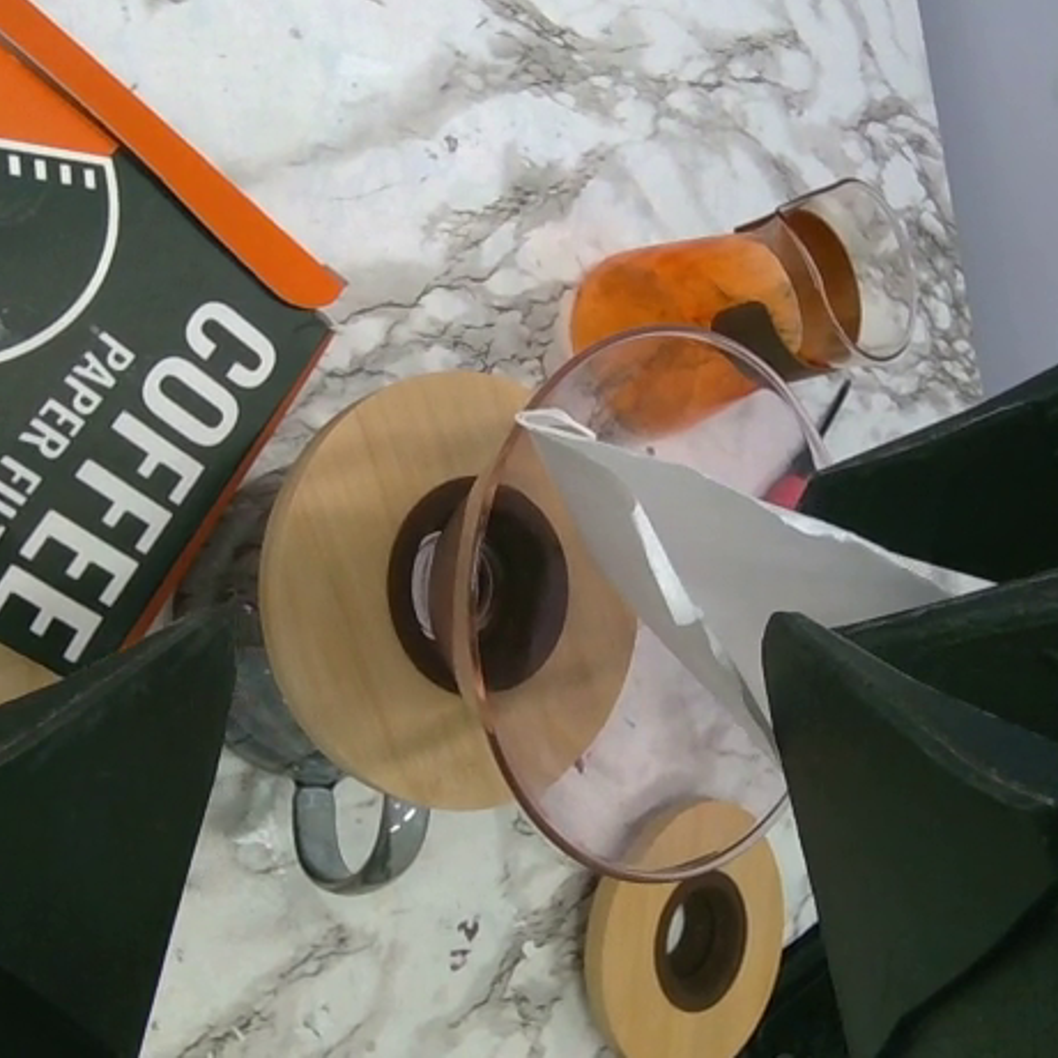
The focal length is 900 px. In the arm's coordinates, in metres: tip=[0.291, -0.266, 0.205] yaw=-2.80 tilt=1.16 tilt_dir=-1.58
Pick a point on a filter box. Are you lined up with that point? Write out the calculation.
Filter box: at (49, 346)
Going straight down, the gripper lands at: (289, 640)
Error right in the picture ≈ -0.048 m
Error up in the picture ≈ 0.077 m
Picture right, in the arm's axes = (cos(yaw), sin(yaw)) = (cos(-2.80), sin(-2.80)) = (-0.942, -0.335)
Picture up, in the arm's axes = (-sin(yaw), cos(yaw)) = (0.335, -0.942)
Move = error right · picture right + error up · picture up = -0.048 · (-0.942, -0.335) + 0.077 · (0.335, -0.942) = (0.071, -0.056) m
Target = tip + move = (0.291, -0.266) + (0.071, -0.056) = (0.362, -0.322) m
Distance to move = √(0.071² + (-0.056)²) = 0.090 m
Lined up (within 0.02 m)? 0.090 ≥ 0.02, so no
